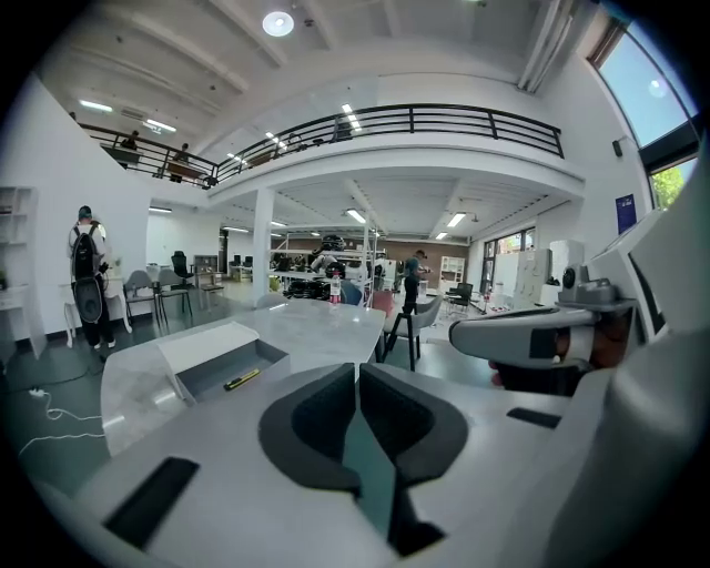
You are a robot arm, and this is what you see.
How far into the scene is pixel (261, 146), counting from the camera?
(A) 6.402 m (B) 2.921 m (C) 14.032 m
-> (B)
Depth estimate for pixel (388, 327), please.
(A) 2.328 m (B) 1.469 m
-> (B)
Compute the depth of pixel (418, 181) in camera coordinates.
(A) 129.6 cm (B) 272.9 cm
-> (B)
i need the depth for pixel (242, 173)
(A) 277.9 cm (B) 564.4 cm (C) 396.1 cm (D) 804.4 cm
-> (A)
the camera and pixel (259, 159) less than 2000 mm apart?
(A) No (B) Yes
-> (A)
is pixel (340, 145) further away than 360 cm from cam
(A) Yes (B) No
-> (B)
